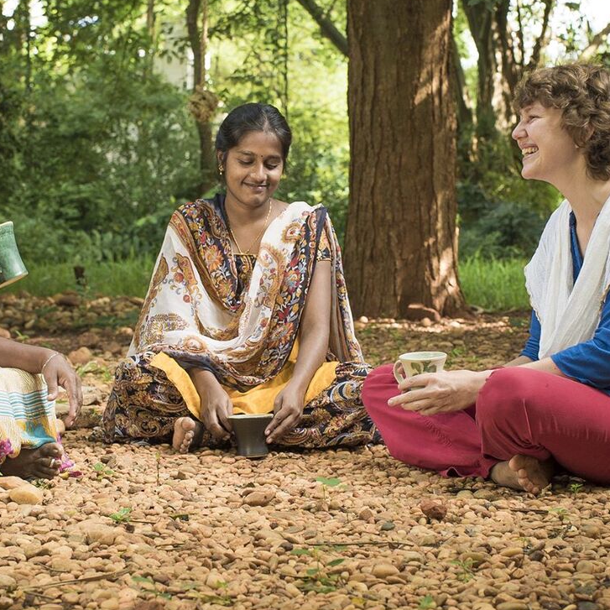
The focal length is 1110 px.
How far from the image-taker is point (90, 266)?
10587mm

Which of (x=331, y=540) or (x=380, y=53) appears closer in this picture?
(x=331, y=540)

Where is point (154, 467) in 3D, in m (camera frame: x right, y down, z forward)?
(-0.58, 0.62, 4.25)

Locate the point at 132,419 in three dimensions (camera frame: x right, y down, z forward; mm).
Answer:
(-730, 488, 4701)

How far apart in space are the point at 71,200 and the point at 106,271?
4.57m

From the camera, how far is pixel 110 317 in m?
8.22

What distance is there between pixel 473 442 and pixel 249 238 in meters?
1.52

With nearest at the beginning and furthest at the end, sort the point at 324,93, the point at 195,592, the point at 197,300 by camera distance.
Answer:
1. the point at 195,592
2. the point at 197,300
3. the point at 324,93

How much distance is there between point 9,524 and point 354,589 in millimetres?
1147

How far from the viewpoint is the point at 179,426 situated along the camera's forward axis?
179 inches

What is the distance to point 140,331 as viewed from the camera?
488 cm

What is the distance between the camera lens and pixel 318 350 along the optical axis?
4.66m

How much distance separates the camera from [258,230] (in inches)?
195

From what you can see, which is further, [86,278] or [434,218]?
[86,278]

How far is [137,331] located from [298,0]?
8190 mm

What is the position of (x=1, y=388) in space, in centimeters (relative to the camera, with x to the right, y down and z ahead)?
(-107, 30, 388)

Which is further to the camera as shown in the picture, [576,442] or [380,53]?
[380,53]

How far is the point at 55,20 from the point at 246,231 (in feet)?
21.5

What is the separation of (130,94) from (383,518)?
31.8 ft

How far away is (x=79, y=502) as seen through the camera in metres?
3.64

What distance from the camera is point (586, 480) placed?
380 cm

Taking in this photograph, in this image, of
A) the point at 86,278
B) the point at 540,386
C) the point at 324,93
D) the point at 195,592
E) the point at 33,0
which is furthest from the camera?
the point at 324,93

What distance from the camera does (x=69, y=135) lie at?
42.3ft
